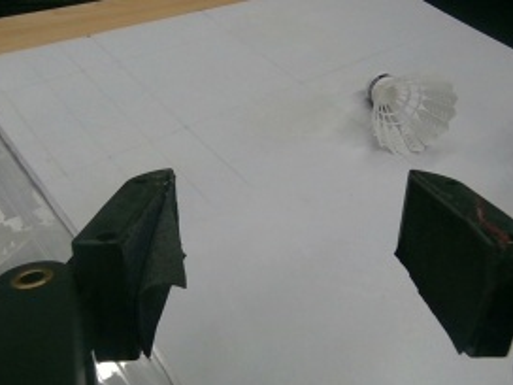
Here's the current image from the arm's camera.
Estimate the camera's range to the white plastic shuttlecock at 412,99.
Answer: Around 32 cm.
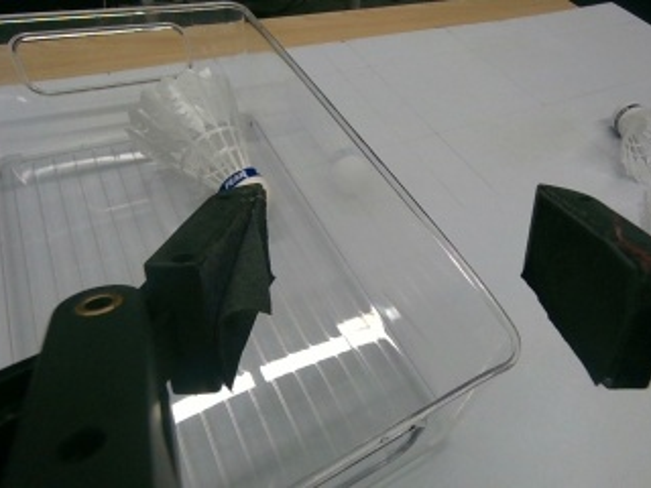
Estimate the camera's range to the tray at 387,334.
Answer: Around 22 cm.
